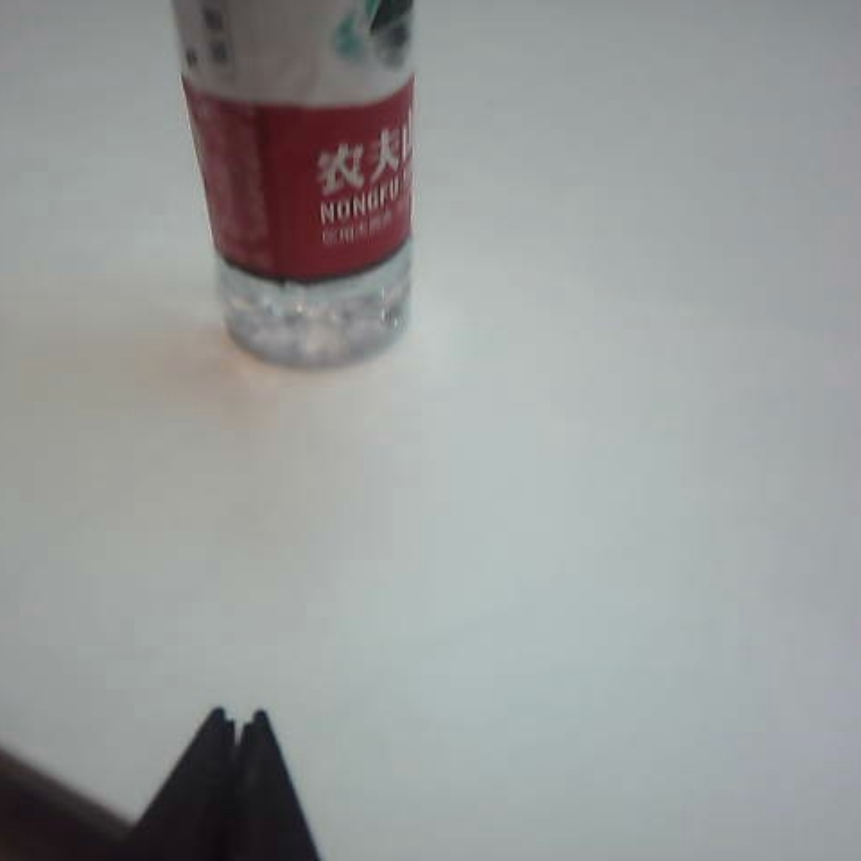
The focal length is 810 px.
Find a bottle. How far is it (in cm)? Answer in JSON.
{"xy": [300, 88], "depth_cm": 18.7}
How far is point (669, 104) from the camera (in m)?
0.366
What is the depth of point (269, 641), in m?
0.193
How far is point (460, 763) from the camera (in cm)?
17.0
